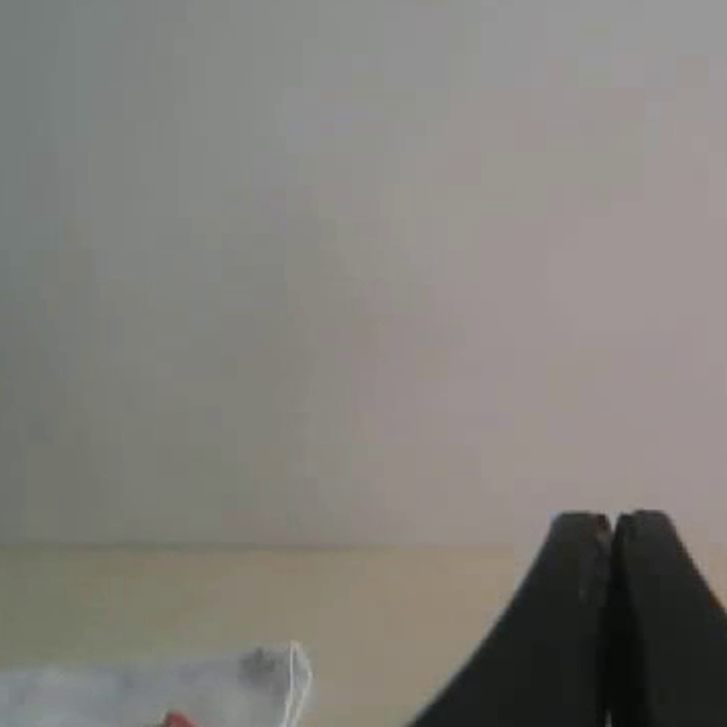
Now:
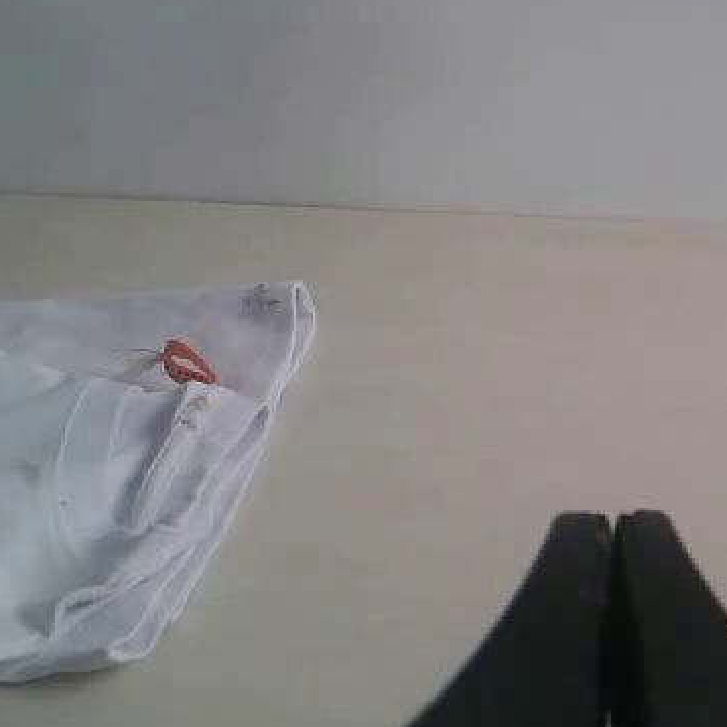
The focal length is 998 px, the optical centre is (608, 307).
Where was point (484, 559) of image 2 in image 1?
out of view
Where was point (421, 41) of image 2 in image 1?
[421, 397]
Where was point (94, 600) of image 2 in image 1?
out of view
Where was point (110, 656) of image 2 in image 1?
out of view
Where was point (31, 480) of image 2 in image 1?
out of view
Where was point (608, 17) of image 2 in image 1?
[590, 371]
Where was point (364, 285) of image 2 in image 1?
[360, 636]
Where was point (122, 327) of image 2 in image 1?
[124, 696]
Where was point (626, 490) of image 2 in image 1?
out of view
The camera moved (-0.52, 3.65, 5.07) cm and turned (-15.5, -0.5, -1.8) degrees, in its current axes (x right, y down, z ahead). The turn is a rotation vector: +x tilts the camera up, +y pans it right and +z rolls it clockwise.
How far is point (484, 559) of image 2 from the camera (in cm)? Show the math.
In image 1: out of view, so can't triangulate
Depth by eye: about 38.9 cm
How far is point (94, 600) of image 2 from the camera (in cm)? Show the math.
In image 1: out of view, so can't triangulate
Depth by eye: about 35.3 cm
